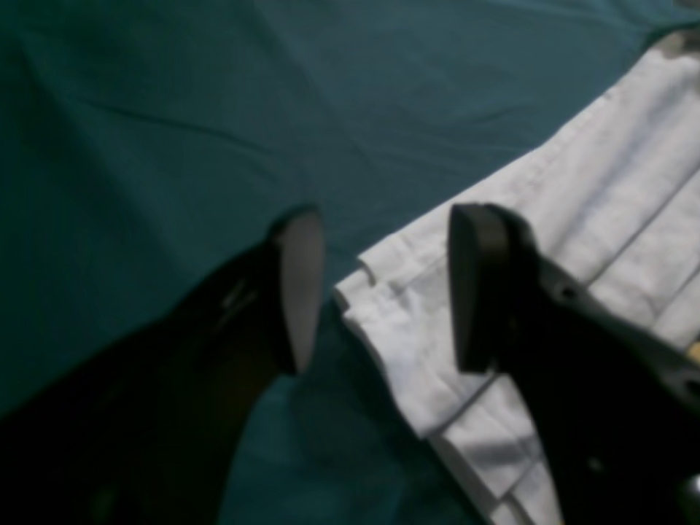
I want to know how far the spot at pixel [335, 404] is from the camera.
23.0 centimetres

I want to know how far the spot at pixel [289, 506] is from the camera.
21.4 centimetres

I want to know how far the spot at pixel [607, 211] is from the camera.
26.3 centimetres

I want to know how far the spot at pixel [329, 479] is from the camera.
21.9 centimetres

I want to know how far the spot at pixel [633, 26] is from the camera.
33.0 centimetres

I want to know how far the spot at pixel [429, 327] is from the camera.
22.7 centimetres

